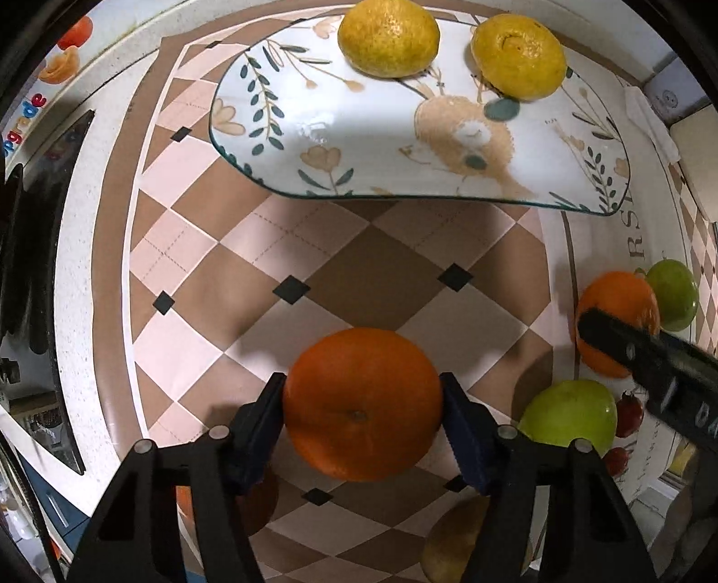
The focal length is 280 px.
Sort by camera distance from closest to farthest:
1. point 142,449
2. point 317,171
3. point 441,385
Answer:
point 142,449, point 441,385, point 317,171

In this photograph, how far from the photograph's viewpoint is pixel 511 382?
0.431ft

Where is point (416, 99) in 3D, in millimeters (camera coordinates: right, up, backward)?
(34, 116, -136)

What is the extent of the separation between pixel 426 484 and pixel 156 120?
0.321 meters

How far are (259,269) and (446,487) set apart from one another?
0.162 meters

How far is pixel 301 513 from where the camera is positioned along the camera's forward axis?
4.99 inches

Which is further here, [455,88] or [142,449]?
[455,88]

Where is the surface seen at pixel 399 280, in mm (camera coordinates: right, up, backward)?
(20, 5, -136)

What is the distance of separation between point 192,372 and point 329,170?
0.132 meters

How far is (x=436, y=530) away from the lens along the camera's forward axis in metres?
0.103

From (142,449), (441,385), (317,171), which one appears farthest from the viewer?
(317,171)

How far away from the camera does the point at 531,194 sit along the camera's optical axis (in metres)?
0.116

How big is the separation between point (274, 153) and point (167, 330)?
11.7 cm

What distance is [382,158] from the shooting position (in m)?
0.131

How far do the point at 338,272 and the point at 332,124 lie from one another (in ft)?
0.275

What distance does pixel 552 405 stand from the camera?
10.0cm

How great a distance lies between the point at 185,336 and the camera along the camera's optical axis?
0.135 metres

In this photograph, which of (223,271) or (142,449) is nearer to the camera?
(142,449)

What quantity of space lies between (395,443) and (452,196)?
0.100 m

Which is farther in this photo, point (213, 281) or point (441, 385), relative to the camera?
point (213, 281)

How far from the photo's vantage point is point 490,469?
62 millimetres

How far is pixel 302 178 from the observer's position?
0.398ft

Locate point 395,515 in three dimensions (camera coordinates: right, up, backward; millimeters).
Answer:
(22, -134, -126)
